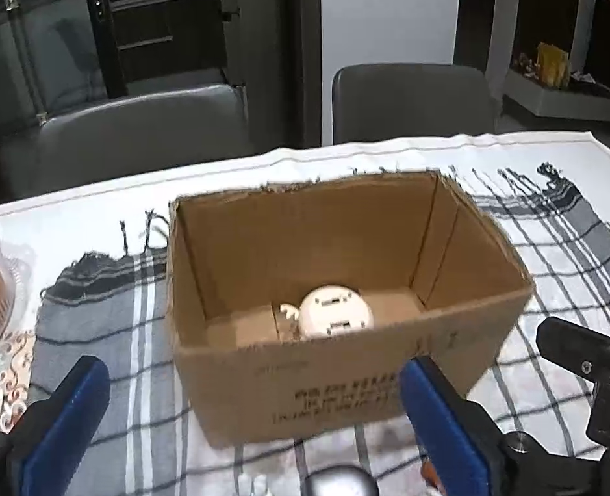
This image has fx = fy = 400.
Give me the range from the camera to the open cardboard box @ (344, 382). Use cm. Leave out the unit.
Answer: 23.8
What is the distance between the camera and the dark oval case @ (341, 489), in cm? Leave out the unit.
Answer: 24.9
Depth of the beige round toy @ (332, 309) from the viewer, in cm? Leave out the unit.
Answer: 35.2
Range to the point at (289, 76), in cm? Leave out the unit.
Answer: 154.2
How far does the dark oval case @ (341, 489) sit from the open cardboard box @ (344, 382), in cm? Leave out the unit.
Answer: 9.0
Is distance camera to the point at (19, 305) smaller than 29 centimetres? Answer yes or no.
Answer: No
